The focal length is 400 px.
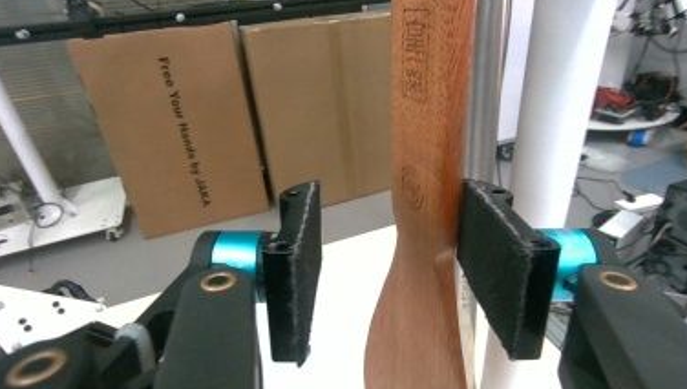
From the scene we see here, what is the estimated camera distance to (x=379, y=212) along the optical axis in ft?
6.734

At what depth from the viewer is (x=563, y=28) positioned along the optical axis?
0.339 feet

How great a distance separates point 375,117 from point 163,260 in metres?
1.221

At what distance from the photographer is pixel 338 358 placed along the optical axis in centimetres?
47.3

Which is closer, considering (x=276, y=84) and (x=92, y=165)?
(x=276, y=84)

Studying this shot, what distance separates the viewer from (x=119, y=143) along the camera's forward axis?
1.764 meters

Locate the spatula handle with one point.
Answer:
[426,207]

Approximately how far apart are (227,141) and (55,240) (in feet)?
3.212

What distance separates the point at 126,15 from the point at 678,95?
130.04 inches

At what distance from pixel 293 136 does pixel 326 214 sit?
0.438 m

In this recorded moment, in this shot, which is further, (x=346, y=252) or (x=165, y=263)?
(x=165, y=263)

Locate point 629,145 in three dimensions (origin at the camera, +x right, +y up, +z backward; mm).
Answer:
(1805, 311, -2456)

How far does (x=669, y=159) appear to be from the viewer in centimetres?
222.4

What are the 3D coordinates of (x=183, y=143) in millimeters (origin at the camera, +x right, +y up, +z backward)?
(-739, 236, -1852)

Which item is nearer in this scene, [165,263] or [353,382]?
[353,382]

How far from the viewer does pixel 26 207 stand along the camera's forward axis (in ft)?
7.025

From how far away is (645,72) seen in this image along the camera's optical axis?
290.3 cm

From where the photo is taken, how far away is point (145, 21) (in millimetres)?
998
